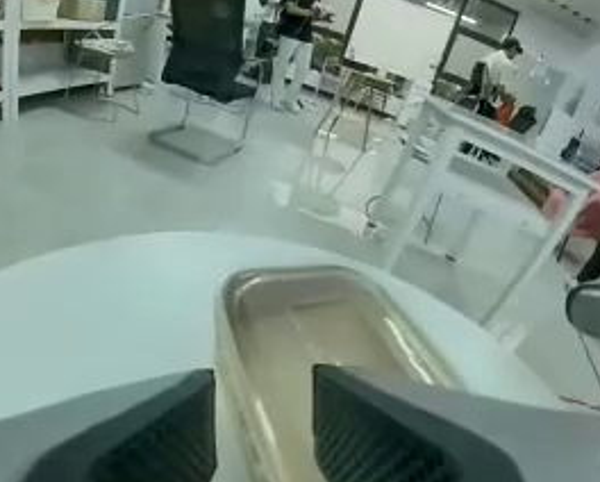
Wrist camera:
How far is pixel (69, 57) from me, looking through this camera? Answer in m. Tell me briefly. 2.09 metres.
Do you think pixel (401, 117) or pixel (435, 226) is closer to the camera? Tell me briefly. The closer one is pixel (435, 226).
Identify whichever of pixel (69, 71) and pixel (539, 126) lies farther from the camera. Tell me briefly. It would be pixel (539, 126).
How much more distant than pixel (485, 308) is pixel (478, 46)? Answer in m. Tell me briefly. by 2.76 metres
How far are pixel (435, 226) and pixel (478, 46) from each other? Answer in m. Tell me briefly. roughly 3.90 metres
